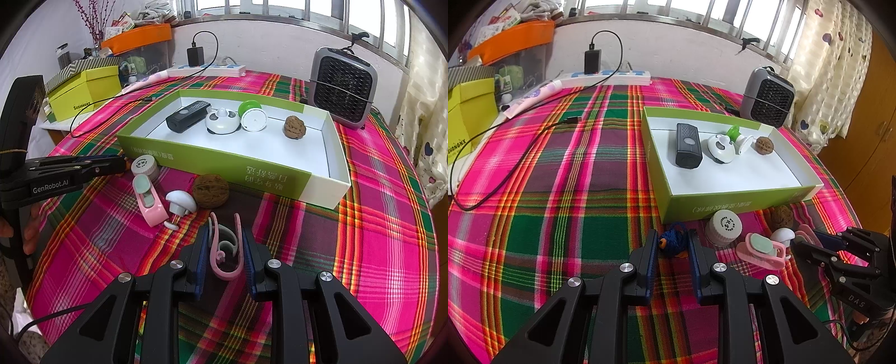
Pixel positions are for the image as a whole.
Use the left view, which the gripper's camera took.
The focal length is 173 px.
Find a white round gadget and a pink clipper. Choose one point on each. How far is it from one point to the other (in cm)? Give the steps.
White round gadget: at (222, 121), depth ~ 20.3 cm
Pink clipper: at (148, 200), depth ~ 13.1 cm
Offset across the image ~ 11.1 cm
Depth offset = 20.3 - 13.1 = 7.2 cm
Total distance = sqrt(offset across the image**2 + depth offset**2) = sqrt(11.1**2 + 7.2**2) = 13.2 cm
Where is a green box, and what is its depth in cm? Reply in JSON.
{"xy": [213, 163], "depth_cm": 14.8}
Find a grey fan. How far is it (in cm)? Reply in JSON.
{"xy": [342, 86], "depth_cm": 18.9}
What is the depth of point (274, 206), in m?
0.14
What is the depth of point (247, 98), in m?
0.23
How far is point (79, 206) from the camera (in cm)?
14.9
